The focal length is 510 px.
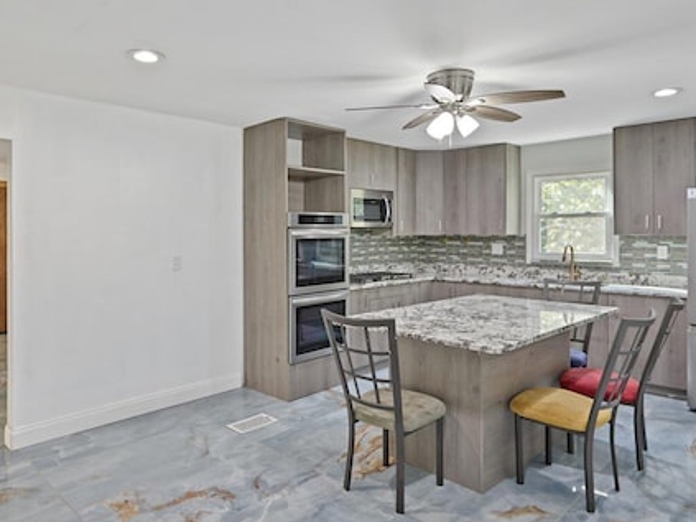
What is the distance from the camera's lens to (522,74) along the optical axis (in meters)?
3.10

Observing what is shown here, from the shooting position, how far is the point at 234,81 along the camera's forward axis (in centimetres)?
313

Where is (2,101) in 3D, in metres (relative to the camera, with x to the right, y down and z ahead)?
(-2.21, -1.02, 3.09)

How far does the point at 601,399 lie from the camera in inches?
101

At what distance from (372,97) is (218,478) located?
267 centimetres

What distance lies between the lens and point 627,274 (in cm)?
521

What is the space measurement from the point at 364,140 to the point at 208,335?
8.30 feet

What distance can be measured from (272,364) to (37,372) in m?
1.78

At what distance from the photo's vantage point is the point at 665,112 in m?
4.28

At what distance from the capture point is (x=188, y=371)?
4228 mm

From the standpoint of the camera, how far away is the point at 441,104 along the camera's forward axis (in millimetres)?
2934

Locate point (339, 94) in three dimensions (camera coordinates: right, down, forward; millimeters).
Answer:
(-64, -1160, 3517)

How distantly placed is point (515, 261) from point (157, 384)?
407cm

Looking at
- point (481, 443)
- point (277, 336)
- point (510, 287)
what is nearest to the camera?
point (481, 443)

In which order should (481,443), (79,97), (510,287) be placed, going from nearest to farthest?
(481,443) → (79,97) → (510,287)

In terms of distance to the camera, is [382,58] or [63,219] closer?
[382,58]

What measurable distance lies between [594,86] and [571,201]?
2.38 metres

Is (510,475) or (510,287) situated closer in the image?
(510,475)

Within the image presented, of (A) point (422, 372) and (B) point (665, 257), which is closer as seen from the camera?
(A) point (422, 372)

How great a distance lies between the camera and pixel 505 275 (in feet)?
19.7

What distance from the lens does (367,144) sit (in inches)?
211

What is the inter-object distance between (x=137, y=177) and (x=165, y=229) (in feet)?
1.54

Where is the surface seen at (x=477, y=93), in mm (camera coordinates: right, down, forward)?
(867, -1135, 3466)
